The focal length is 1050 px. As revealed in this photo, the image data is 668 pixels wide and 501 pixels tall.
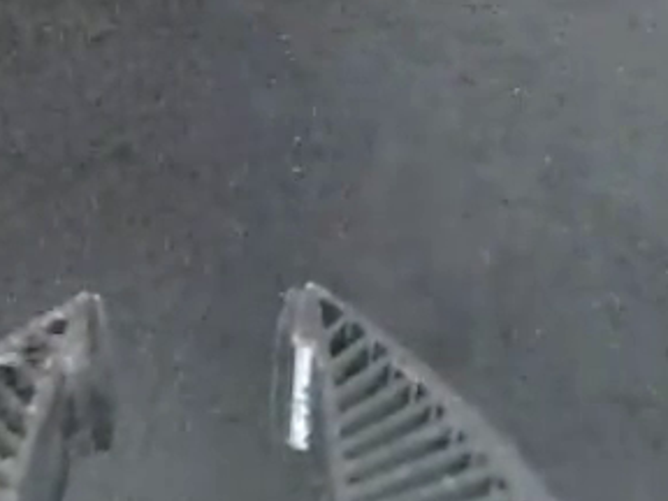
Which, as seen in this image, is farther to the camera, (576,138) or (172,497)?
(576,138)

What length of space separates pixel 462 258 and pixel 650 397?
1.71 inches

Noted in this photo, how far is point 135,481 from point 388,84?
9.0 cm

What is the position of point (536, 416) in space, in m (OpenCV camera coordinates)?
(0.037, 0.030, 0.204)

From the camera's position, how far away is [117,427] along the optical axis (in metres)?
0.182

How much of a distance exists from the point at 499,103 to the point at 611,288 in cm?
4.2

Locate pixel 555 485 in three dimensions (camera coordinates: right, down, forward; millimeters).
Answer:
(40, 43, 203)

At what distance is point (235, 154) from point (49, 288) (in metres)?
0.043

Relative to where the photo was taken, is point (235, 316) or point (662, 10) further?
point (662, 10)

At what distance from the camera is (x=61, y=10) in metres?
0.196

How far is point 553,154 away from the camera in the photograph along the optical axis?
21.7 centimetres

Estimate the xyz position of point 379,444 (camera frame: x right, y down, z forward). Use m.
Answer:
(0.004, 0.019, 0.107)

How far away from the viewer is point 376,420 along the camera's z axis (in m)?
0.111

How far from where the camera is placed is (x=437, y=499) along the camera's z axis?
0.100m

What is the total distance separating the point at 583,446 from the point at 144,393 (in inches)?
3.23

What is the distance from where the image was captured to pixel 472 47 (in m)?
0.217

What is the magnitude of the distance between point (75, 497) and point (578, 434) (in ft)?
0.306

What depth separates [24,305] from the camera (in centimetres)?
18.2

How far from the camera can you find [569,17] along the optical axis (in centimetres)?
22.4

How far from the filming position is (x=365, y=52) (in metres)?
0.211
